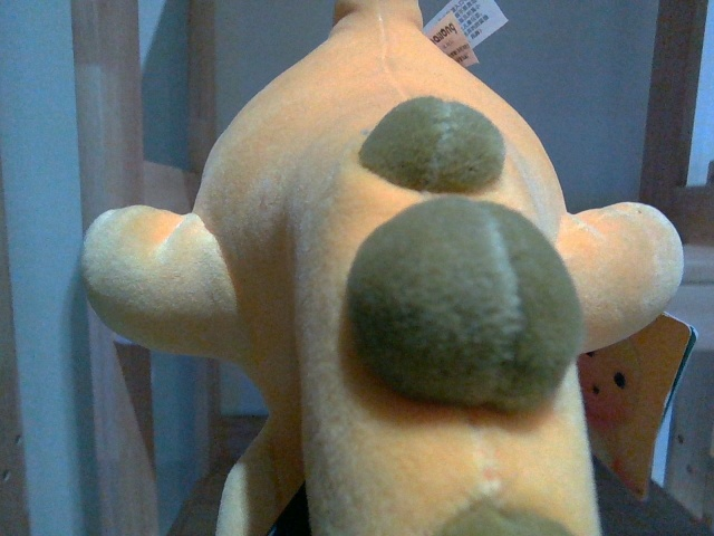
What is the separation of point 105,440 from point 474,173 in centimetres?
37.6

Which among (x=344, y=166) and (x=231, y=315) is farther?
(x=231, y=315)

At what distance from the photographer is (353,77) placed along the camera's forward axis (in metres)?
0.120

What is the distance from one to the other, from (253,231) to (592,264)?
9.3 centimetres

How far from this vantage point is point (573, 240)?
127 millimetres

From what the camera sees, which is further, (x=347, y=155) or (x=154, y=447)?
(x=154, y=447)

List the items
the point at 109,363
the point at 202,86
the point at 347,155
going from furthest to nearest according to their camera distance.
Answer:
1. the point at 202,86
2. the point at 109,363
3. the point at 347,155

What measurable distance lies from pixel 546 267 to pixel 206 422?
61.7 cm

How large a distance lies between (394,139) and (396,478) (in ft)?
0.143

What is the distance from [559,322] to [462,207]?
0.017 meters

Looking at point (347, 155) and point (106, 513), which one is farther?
point (106, 513)

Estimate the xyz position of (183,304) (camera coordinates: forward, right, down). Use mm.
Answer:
(114, -45, 8)

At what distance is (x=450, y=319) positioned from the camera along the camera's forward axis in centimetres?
4.6

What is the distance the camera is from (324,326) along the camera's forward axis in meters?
0.057

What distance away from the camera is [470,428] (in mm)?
50

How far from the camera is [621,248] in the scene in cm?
12.7

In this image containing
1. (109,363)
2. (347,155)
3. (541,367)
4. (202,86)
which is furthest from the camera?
(202,86)

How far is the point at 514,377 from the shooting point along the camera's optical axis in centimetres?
4.7

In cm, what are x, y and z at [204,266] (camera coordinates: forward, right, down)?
(11.4, -3.9, -0.2)

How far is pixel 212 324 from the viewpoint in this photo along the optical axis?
0.117m

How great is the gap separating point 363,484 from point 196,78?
581 millimetres

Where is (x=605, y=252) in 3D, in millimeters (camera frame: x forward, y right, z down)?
(126, 71, -6)

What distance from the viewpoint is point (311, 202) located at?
71mm
